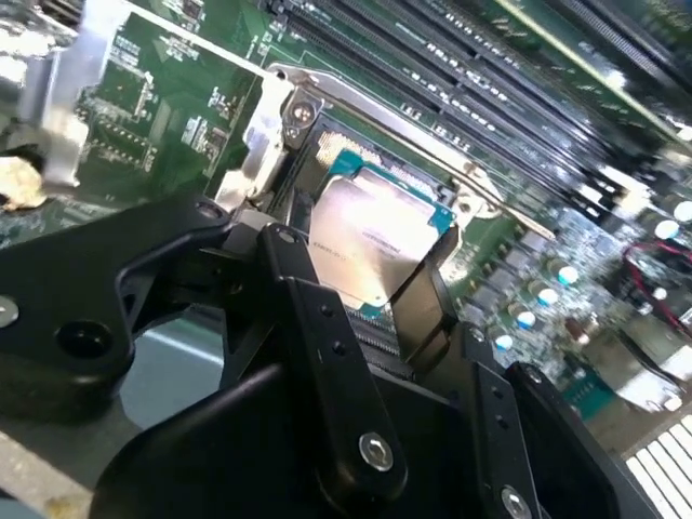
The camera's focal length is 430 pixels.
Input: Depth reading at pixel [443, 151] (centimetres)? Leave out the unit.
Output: 15.7
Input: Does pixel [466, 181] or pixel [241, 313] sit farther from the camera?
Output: pixel [466, 181]
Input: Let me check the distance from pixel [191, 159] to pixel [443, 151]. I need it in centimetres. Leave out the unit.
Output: 9.3
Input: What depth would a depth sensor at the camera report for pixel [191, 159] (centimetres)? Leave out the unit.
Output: 15.7
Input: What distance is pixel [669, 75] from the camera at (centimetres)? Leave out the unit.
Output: 14.3
